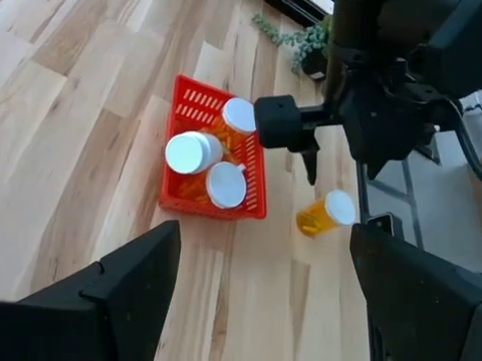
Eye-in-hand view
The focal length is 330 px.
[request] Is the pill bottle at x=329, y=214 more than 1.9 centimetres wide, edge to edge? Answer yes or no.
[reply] yes
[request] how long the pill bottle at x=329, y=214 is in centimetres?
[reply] approx. 7.8 centimetres
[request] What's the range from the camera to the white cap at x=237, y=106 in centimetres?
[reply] approx. 36.9 centimetres
